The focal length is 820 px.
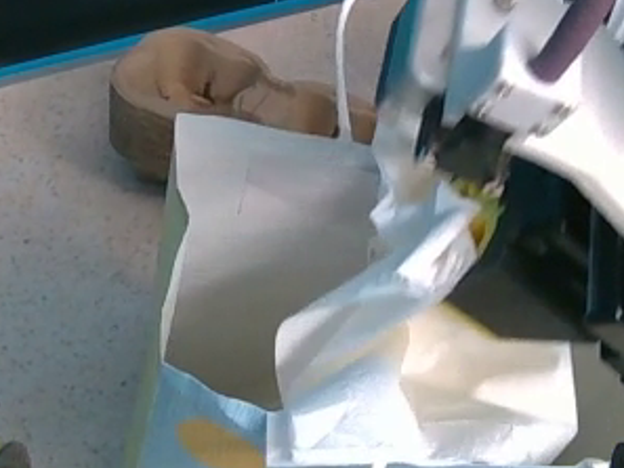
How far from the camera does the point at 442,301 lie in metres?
0.268

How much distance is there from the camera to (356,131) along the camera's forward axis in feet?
2.007

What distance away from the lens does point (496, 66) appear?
18.4 cm

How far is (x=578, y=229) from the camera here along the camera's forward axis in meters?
0.233

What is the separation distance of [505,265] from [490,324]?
0.120 feet

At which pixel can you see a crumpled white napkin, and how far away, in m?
(364, 334), 0.269 m

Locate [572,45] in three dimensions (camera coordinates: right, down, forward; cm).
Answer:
(5.7, -4.2, 17.7)

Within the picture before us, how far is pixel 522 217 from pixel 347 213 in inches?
3.90

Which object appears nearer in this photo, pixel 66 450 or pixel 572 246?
pixel 572 246

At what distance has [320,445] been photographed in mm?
224

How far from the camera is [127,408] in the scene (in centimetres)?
51.9

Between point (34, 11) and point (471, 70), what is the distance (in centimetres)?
60.7

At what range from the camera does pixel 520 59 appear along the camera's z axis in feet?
0.615

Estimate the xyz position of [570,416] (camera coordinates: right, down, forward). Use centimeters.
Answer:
(8.6, 6.1, 27.6)

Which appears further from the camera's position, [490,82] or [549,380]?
[549,380]

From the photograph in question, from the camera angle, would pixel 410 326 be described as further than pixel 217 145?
No

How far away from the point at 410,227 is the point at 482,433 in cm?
7.2

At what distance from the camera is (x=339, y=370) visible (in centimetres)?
26.1
